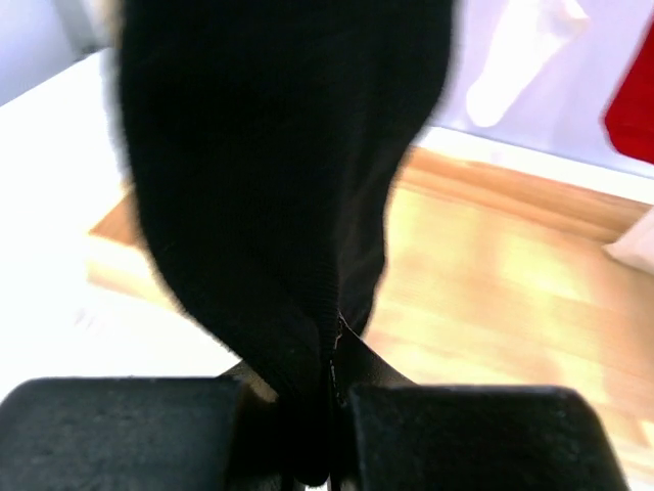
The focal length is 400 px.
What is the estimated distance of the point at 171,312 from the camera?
319 millimetres

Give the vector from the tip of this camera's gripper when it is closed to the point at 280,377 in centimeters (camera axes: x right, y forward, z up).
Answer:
(-0.5, -7.1, -0.5)

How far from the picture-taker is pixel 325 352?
94 mm

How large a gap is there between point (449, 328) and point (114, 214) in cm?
28.8

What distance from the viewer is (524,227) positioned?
15.79 inches

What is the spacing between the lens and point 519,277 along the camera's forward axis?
0.360 metres

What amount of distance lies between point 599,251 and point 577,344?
119 millimetres

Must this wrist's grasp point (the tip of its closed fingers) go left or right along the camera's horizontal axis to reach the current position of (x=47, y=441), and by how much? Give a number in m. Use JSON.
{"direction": "left", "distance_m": 0.018}

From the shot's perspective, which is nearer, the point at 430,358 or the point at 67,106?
the point at 430,358

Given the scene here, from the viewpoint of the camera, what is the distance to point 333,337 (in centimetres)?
10.3

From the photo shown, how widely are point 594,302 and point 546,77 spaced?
27.5 centimetres

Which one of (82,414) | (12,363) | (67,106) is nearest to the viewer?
(82,414)

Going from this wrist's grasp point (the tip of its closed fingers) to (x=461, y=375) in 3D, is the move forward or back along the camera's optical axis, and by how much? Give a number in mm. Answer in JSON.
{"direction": "forward", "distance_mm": 147}

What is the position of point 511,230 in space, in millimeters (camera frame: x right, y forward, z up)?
(184, 397, 18)

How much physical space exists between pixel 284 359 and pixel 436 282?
0.929 feet

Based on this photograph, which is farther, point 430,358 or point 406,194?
point 406,194

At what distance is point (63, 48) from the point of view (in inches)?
24.35

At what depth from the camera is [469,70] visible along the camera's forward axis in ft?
1.590

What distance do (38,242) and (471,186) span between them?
16.27 inches

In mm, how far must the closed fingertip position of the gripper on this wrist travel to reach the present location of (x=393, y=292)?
202

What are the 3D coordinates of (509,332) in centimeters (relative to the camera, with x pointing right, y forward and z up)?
(14.8, 32.2, -6.8)

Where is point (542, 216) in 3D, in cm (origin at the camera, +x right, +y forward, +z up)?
(21.4, 39.6, 3.2)

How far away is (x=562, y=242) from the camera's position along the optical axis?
0.390 metres

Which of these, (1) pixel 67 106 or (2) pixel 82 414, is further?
(1) pixel 67 106

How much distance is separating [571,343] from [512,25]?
1.129 ft

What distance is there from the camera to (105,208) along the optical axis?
1.054 ft

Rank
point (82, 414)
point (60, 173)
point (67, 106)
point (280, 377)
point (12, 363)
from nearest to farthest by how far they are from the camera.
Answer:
point (82, 414), point (280, 377), point (12, 363), point (60, 173), point (67, 106)
